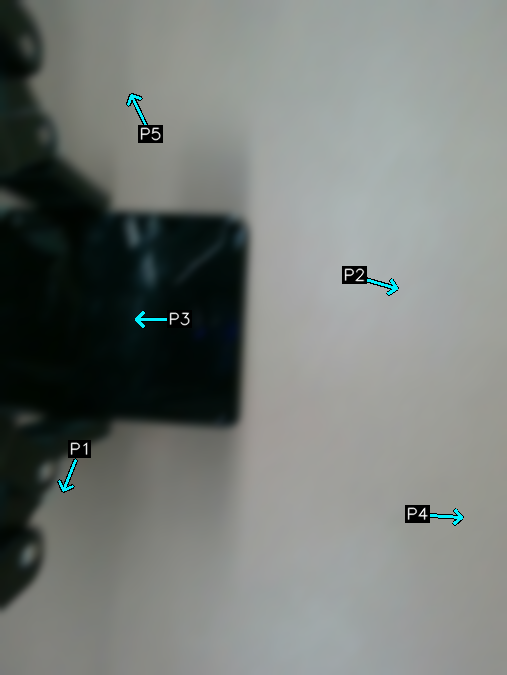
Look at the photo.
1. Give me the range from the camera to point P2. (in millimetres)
175 mm.
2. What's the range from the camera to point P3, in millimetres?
132 mm.
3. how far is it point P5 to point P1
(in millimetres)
190 mm.
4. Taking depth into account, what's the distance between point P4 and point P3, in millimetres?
163 mm.
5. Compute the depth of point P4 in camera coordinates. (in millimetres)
179 mm.
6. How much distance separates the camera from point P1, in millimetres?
202 mm.
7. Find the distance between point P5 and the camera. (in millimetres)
182 mm.
